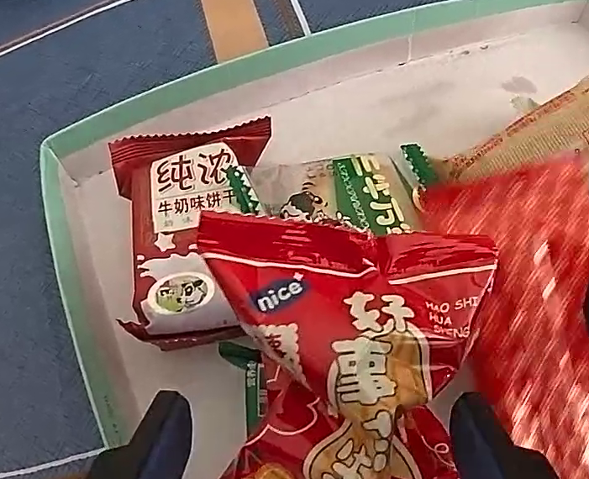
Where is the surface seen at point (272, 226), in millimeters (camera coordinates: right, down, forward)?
(-5, -3, 116)

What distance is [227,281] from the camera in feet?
0.362

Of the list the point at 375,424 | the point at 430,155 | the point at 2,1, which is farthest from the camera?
the point at 2,1

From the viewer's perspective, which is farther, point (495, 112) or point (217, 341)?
point (495, 112)

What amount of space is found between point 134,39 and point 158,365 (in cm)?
16.4

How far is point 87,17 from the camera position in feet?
0.830

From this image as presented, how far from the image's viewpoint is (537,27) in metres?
0.238

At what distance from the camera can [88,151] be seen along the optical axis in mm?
194

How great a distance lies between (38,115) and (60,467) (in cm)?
16.0

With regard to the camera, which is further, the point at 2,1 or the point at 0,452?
the point at 2,1

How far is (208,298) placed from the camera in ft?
0.504

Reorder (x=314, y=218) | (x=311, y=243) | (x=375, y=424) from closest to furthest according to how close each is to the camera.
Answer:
(x=375, y=424), (x=311, y=243), (x=314, y=218)

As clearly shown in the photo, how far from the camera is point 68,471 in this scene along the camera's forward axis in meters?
0.156

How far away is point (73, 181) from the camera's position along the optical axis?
0.655ft

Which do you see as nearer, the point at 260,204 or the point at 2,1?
the point at 260,204

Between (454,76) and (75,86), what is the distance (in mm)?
181

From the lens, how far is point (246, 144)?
187mm

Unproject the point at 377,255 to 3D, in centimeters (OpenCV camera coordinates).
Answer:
(1.9, 0.4, 11.7)

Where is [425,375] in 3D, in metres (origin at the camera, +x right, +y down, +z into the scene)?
(0.028, 0.029, 0.105)

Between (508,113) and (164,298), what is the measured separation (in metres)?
0.167

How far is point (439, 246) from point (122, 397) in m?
0.109

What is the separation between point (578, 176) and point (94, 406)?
0.156 m

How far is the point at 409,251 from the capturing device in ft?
0.391
